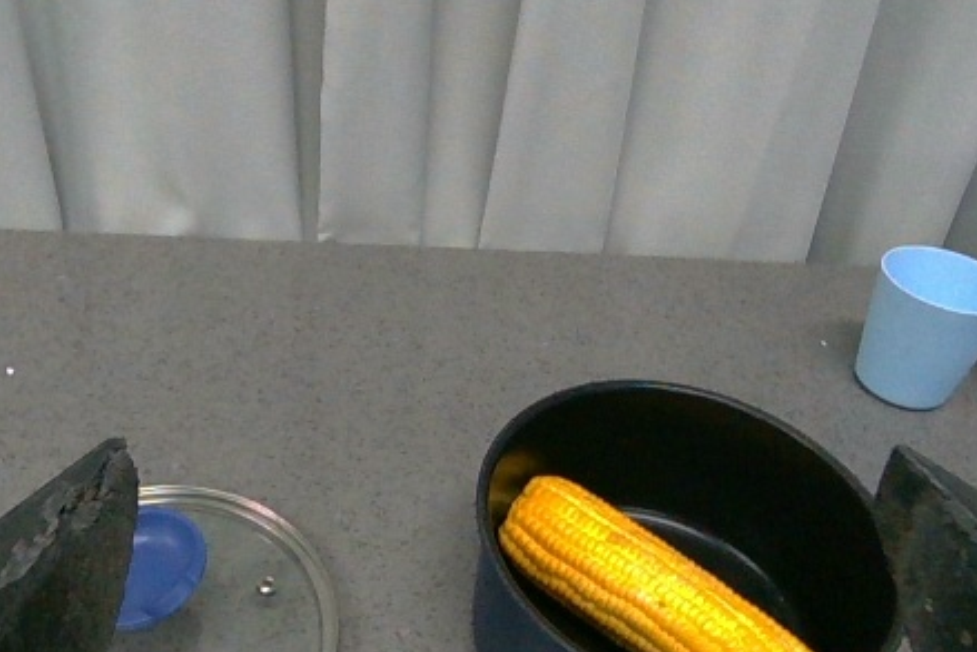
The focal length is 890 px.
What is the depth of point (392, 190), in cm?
66.6
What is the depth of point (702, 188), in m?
0.68
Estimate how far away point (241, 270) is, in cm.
64.9
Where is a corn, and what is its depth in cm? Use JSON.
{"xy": [604, 564], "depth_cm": 36.7}
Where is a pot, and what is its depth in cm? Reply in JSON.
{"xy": [697, 463], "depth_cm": 43.9}
